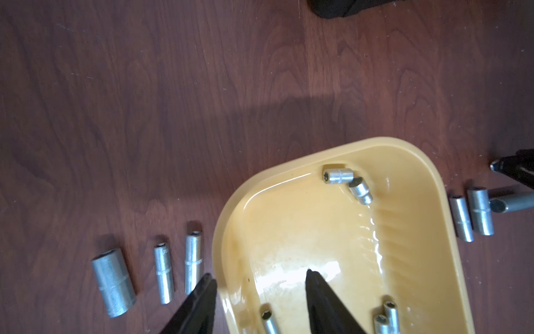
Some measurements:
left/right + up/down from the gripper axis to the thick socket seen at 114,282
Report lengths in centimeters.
Shift 12.1 cm left and 5.6 cm down.
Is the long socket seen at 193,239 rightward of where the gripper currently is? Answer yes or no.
No
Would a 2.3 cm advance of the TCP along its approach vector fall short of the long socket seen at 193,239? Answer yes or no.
Yes
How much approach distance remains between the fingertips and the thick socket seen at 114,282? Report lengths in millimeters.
Approx. 33 mm.
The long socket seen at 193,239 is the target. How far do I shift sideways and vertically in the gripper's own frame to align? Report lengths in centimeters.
It's 6.0 cm left and 3.5 cm down.
